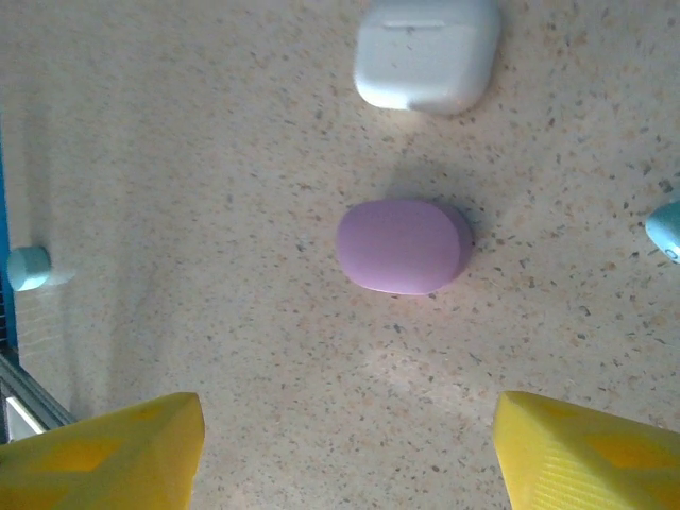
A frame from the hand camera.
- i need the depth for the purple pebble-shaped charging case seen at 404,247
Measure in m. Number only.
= 0.174
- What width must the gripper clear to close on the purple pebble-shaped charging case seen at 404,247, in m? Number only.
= 0.040
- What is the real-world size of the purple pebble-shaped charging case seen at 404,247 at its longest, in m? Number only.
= 0.061
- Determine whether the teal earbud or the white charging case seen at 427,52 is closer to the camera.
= white charging case
